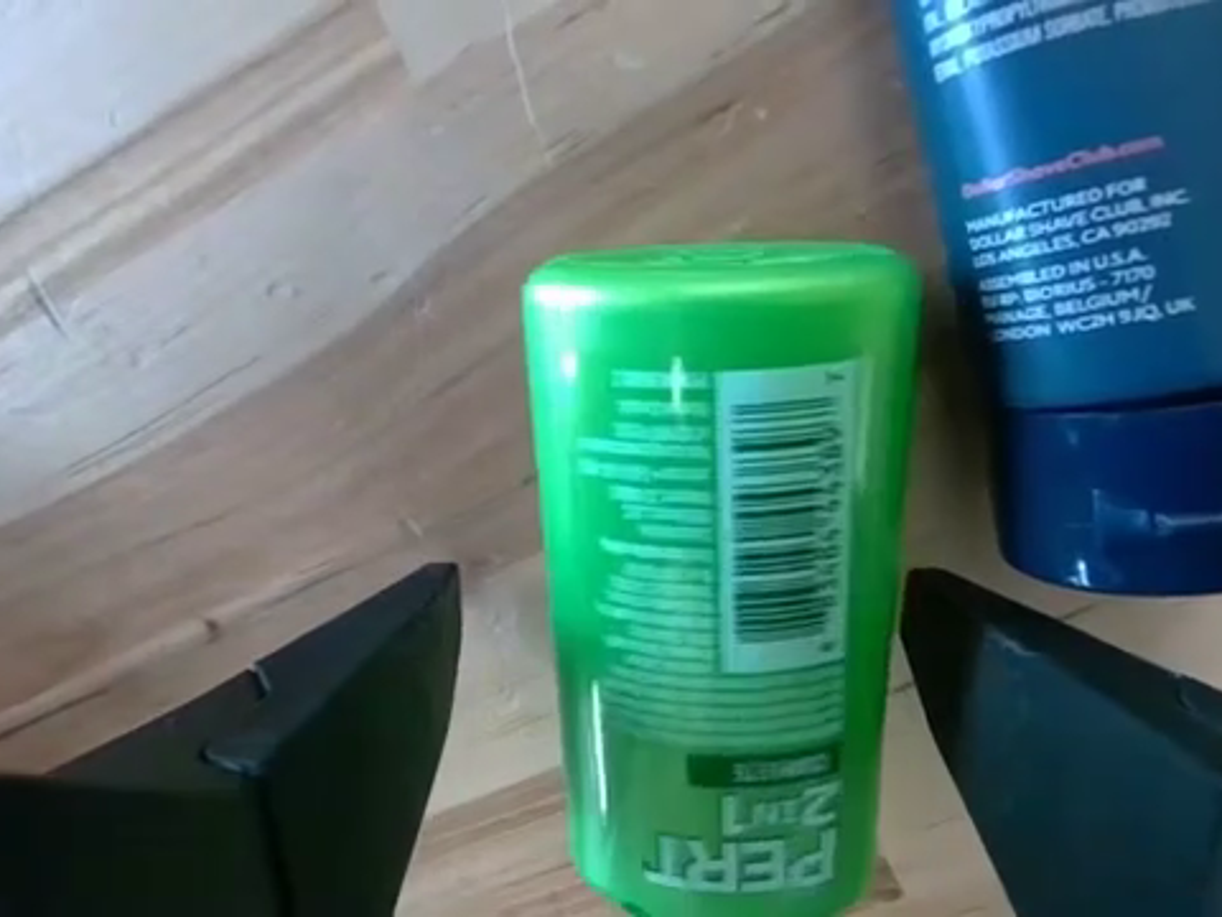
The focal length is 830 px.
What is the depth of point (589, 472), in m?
0.076
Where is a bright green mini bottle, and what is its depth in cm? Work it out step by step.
Location: (716, 536)
Opposite edges: (548, 579), (899, 579)
Size in the image = 899 - 548 = 351 px
True size ~ 3.4 cm
Depth = focal length * true size / size in the image = 830 * 3.4 / 351 = 8.0 cm
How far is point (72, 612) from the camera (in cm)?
11.2
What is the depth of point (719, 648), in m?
0.077
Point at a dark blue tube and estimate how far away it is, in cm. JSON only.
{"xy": [1136, 281], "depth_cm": 6.8}
